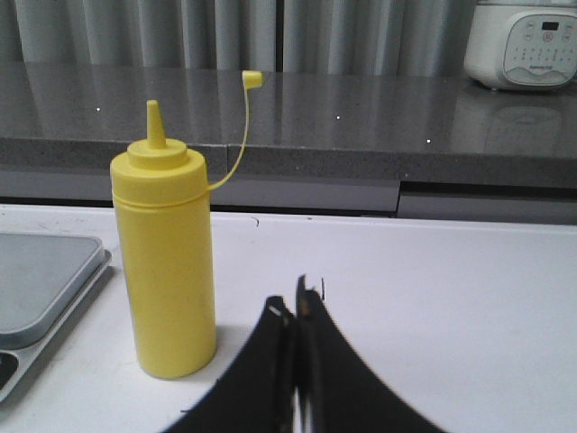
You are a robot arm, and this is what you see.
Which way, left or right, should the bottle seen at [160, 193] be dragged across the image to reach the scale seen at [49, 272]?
left
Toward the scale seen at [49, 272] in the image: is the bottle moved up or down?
down
